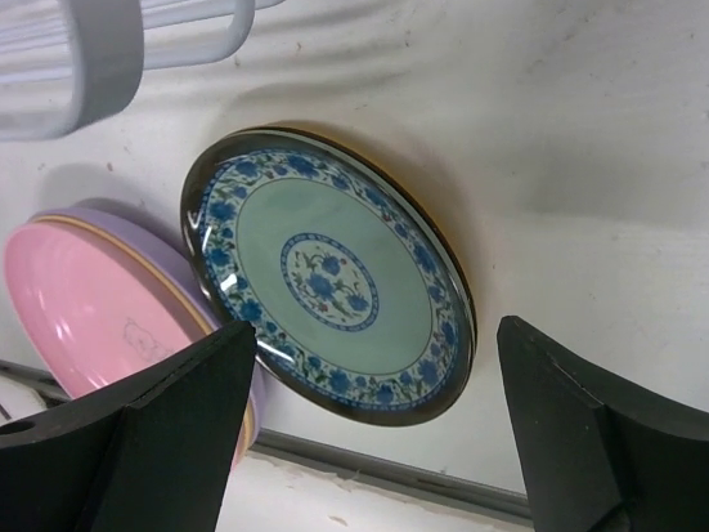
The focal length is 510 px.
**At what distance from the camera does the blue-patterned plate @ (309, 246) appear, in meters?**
0.226

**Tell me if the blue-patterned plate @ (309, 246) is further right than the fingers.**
Nope.

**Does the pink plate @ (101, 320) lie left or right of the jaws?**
left

